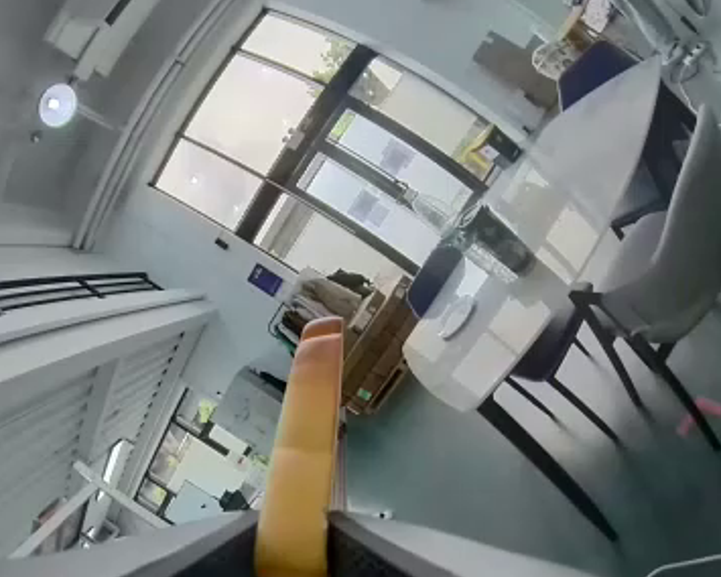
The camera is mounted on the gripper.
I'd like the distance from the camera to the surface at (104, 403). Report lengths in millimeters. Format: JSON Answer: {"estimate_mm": 2234}
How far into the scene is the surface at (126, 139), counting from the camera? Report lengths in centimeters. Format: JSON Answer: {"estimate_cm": 363.3}
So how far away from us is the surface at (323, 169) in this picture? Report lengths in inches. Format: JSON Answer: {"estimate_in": 183.2}
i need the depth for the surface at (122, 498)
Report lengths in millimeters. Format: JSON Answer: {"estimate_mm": 954}
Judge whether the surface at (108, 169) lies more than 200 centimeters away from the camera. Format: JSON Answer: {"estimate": true}
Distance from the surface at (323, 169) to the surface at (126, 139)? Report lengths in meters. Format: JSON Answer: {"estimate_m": 2.934}
